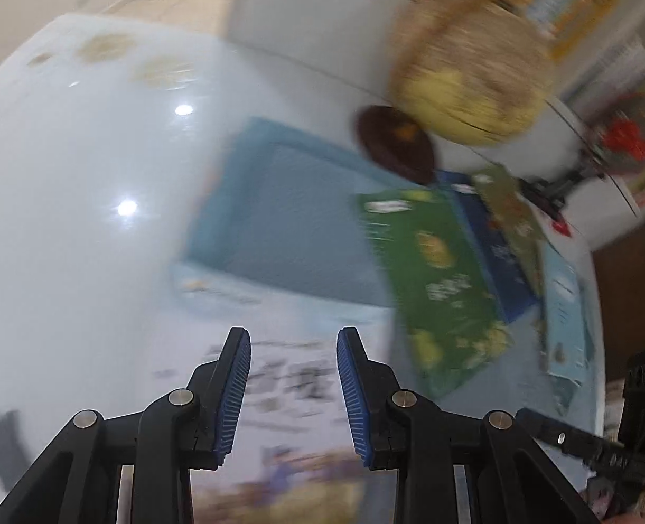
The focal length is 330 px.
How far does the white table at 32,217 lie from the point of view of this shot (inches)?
I'd estimate 7.7in.
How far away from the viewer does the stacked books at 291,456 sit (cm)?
The stacked books at 291,456 sits about 18.3cm away.
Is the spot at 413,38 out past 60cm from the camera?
No.
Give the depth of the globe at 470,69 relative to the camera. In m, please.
I'd estimate 0.227m.
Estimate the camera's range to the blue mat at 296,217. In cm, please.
29.2cm or so.
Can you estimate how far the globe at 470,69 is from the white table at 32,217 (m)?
They're about 0.408m apart.
